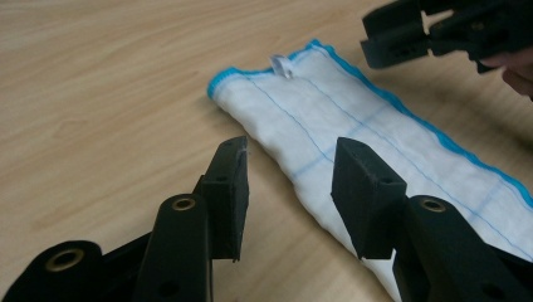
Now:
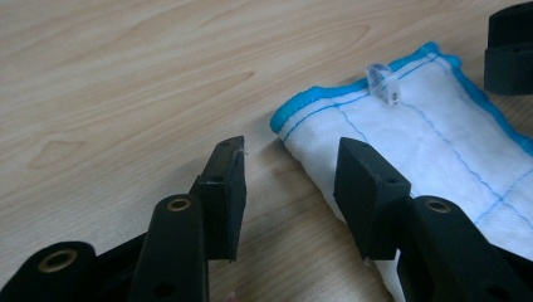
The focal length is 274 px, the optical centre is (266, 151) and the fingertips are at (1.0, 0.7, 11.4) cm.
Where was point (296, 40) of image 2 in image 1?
[226, 50]
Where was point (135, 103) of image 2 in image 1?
[118, 96]
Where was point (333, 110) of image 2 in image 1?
[247, 81]
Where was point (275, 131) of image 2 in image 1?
[211, 99]
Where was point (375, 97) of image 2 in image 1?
[279, 76]
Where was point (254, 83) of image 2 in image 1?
[199, 78]
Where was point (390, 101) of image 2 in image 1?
[286, 75]
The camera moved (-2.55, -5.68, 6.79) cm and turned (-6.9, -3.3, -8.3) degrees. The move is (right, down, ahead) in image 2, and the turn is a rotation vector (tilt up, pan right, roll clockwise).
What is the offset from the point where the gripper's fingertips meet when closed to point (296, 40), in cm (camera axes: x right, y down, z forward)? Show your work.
Same point in image 1: (226, 50)
Lens distortion: small
Corrected for the turn = (226, 50) rotated by (6.9, 3.3, 8.3) degrees = (258, 7)
Shift in x = 258 - 296 = -38 px
Pixels from centre = 258 - 266 = -8 px
Depth = (focal length * move right - pixels from centre * move ahead) / shift = (274 * (-2.55) - (-8) * 6.79) / (-38) = (-698.7 - (-54.32)) / (-38) = -644.38 / (-38) = 17.0 cm
Right of the camera = (x - centre x) * depth / focal length = (296 - 266) * 17.0 / 274 = 1.9 cm
Down from the camera = (y - centre y) * depth / focal length = (40 - 151) * 17.0 / 274 = -6.9 cm
Offset = (right, down, depth) - fingertips = (1.9, -6.9, 17.0) - (1.0, 0.7, 11.4) = (0.9, -7.6, 5.6) cm
Would closing now pinch that exact spot? no
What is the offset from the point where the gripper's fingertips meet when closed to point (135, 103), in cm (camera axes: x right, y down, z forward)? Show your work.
Same point in image 1: (118, 96)
Lens distortion: small
Corrected for the turn = (118, 96) rotated by (6.9, 3.3, 8.3) degrees = (145, 43)
Shift in y = 43 - 103 = -60 px
Pixels from centre = 43 - 151 = -108 px
Depth = (focal length * move down - pixels from centre * move ahead) / shift = (274 * (-5.68) - (-108) * 6.79) / (-60) = (-1556.32 - (-733.32)) / (-60) = -823 / (-60) = 13.7 cm
Right of the camera = (x - centre x) * depth / focal length = (135 - 266) * 13.7 / 274 = -6.5 cm
Down from the camera = (y - centre y) * depth / focal length = (103 - 151) * 13.7 / 274 = -2.4 cm
Offset = (right, down, depth) - fingertips = (-6.5, -2.4, 13.7) - (1.0, 0.7, 11.4) = (-7.5, -3.1, 2.3) cm
Would closing now pinch that exact spot? no
